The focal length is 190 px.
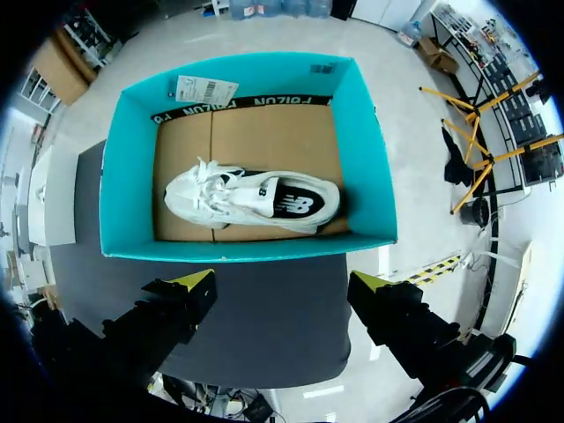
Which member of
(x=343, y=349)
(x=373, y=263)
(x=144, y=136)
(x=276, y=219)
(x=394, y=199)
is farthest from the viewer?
(x=373, y=263)

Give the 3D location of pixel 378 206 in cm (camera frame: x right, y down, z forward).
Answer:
(12.5, -0.2, 22.5)

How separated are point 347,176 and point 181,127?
0.36 meters

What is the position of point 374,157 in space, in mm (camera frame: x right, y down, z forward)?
(120, -67, 222)

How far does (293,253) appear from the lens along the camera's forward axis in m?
0.19

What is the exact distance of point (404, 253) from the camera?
3.709ft

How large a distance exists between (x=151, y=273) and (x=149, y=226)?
112mm

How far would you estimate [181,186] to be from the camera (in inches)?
10.44

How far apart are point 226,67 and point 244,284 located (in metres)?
0.38

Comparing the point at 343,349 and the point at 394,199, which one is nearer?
the point at 394,199

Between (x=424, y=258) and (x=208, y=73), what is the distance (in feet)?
5.44

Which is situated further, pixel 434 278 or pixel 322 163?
pixel 434 278

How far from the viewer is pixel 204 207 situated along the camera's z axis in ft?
0.81

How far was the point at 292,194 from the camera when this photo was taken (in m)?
0.29

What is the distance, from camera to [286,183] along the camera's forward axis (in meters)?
0.28

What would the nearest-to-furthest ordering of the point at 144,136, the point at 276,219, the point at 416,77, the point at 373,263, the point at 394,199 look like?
the point at 394,199, the point at 276,219, the point at 144,136, the point at 373,263, the point at 416,77

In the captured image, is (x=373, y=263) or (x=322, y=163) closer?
(x=322, y=163)

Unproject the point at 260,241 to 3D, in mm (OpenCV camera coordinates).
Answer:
(-40, 58, 314)

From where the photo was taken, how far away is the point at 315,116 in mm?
351

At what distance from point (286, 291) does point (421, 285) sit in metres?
1.45

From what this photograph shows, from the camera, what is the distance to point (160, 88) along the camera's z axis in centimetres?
22.3

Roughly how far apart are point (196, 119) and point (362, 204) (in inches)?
14.40

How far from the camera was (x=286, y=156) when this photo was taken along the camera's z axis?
1.125 feet
